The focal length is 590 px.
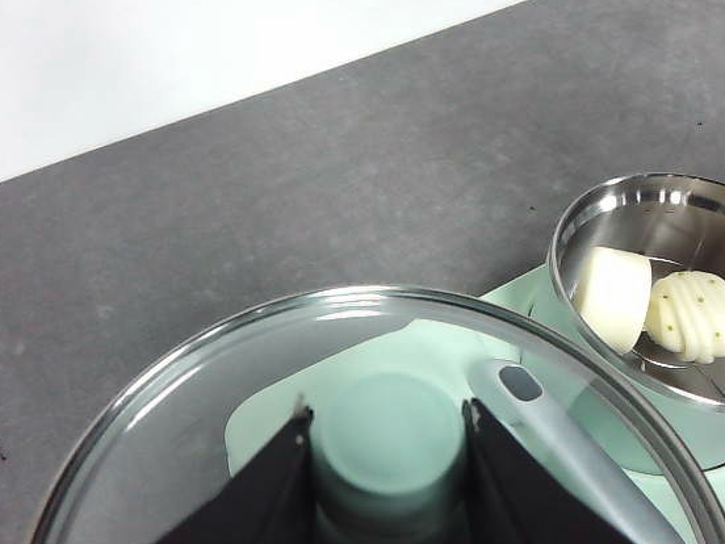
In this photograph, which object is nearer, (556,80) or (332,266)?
(332,266)

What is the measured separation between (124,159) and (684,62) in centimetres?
61.8

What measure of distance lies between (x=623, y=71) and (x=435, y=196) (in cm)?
29.7

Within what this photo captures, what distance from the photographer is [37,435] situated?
0.419 metres

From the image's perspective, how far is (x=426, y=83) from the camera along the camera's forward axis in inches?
25.99

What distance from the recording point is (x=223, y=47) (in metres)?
0.592

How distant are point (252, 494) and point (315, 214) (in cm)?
46.4

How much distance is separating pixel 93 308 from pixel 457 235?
1.000 feet

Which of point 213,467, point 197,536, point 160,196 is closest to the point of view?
point 197,536

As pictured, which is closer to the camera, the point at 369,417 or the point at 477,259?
the point at 369,417

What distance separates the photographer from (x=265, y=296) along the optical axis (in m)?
0.487

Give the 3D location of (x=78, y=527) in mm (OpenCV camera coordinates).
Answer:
(-66, 59, 141)

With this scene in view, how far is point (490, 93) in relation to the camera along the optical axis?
25.41 inches

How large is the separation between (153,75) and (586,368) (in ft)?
1.732

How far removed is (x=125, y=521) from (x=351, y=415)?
0.254ft

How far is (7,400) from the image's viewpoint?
43.7cm

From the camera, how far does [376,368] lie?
17.7 centimetres

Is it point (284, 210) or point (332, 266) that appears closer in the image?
point (332, 266)

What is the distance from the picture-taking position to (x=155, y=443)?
156 mm

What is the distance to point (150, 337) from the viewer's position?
0.466 m

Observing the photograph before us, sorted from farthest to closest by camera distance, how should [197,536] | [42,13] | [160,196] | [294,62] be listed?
[294,62]
[160,196]
[42,13]
[197,536]

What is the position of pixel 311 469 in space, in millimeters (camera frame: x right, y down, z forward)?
(-9, 36, 109)

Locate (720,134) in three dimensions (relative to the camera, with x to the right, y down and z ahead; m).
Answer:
(0.364, -0.140, 0.597)
